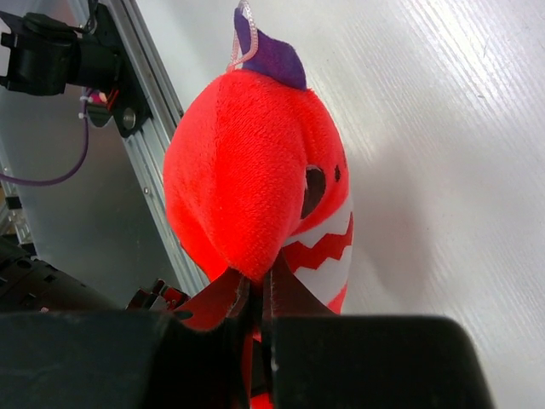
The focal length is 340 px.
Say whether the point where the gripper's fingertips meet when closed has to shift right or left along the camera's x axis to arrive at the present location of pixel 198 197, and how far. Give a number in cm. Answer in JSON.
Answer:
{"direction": "left", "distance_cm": 2.1}

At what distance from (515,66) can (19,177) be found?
0.893 metres

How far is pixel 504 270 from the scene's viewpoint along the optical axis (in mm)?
248

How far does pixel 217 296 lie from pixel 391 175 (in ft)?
0.777

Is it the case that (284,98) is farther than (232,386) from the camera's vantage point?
Yes

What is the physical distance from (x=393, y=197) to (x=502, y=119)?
0.096m

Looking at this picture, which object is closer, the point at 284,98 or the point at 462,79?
the point at 284,98

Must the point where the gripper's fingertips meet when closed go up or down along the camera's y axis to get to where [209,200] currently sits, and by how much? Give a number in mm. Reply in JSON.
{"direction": "up", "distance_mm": 21}

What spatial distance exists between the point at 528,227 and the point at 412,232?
79 millimetres

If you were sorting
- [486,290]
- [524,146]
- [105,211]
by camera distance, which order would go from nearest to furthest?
[524,146]
[486,290]
[105,211]

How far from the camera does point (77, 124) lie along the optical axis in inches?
22.64

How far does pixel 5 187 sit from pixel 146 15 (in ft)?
1.902

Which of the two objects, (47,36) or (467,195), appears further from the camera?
(47,36)

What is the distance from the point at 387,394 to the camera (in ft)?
0.095

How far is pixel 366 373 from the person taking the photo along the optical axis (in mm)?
30

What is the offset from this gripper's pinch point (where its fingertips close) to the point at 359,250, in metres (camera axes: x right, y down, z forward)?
(0.084, 0.020, 0.161)

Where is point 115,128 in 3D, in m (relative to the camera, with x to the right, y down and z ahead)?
(-0.242, -0.120, 0.510)

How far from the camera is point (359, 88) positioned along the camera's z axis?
0.968 feet

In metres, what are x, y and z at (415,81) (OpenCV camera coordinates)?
(0.114, -0.101, 0.269)

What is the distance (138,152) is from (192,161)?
1.317 feet

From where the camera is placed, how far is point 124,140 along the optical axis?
0.498m

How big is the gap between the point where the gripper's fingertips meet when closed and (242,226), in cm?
4.3

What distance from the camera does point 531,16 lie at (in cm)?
22.5

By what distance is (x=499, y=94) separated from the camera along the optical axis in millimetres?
239

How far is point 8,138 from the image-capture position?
750 mm

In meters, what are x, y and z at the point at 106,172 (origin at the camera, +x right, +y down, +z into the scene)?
(-0.268, -0.055, 0.536)

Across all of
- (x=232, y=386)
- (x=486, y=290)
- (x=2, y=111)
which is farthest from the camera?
(x=2, y=111)
